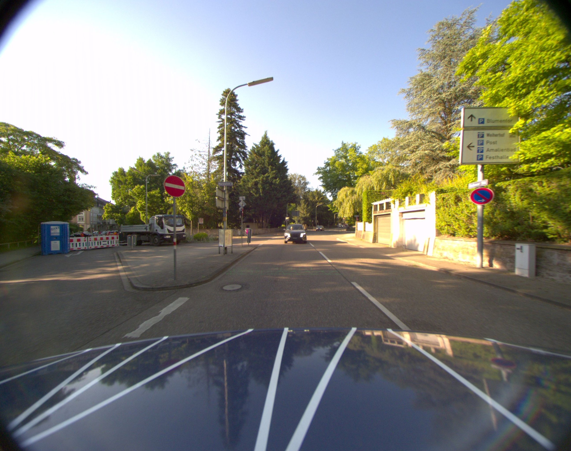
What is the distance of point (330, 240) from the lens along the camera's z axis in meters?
22.4

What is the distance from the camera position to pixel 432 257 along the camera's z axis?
32.2ft

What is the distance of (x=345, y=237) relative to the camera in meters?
26.4

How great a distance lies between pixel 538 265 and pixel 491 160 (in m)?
3.51

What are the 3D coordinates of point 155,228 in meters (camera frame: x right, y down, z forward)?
(-11.62, 0.04, 17.79)

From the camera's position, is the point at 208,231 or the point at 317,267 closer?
the point at 317,267

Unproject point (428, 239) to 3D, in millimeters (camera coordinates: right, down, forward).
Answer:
(7290, 626, 10308)

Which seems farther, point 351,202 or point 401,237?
point 351,202

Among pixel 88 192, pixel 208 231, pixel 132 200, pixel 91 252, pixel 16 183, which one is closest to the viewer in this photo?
pixel 91 252

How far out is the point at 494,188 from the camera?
30.2 ft

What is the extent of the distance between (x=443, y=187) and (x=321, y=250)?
8.00 m

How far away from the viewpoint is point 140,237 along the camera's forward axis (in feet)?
62.0

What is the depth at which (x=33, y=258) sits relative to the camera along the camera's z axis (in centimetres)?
1295

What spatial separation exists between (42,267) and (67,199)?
15051 mm

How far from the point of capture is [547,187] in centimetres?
565

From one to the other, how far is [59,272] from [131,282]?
16.2 ft

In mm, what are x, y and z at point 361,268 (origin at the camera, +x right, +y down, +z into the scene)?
(2987, 1640, 8023)

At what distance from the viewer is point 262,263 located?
349 inches

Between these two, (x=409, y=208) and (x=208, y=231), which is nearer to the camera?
(x=409, y=208)

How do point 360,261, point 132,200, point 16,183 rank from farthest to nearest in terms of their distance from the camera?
point 132,200
point 16,183
point 360,261

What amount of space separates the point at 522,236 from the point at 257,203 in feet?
99.8

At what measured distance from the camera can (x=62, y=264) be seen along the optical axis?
10185mm

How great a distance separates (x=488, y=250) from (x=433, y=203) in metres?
3.43
